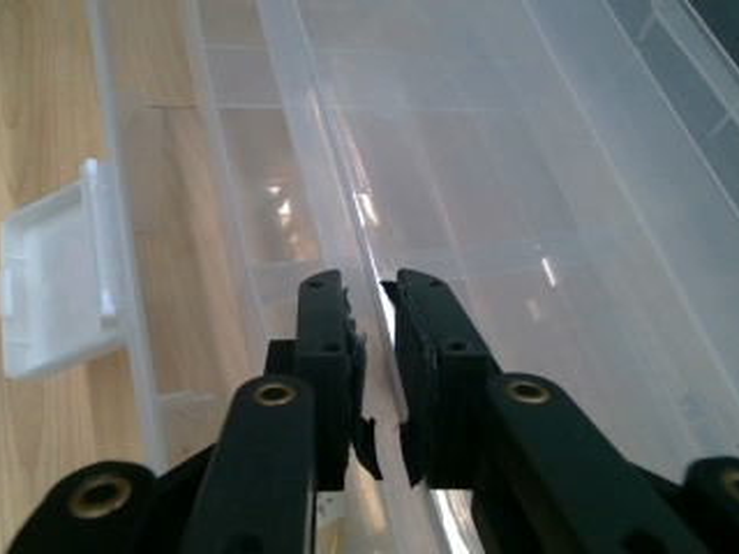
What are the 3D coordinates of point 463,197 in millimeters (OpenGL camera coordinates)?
(43, 37, -239)

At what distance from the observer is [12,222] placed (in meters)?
0.187

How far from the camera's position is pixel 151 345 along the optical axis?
0.245 m

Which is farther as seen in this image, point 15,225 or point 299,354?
point 15,225

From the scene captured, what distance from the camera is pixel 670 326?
241mm

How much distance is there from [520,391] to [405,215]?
15.8cm

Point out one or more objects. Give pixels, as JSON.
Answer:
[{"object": "tray", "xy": [347, 231]}]

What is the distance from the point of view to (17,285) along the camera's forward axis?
0.178 meters

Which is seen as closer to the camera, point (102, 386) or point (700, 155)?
point (102, 386)

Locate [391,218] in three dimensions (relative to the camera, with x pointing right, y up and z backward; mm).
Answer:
(9, 26, -224)

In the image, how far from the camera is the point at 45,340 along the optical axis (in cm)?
16.8

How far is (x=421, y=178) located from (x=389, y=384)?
0.482ft

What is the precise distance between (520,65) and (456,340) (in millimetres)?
242

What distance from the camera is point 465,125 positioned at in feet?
0.836

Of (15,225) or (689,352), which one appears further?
(689,352)

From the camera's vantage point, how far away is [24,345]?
16.8cm

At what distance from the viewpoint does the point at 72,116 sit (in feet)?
0.946

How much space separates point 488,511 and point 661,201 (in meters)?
0.242
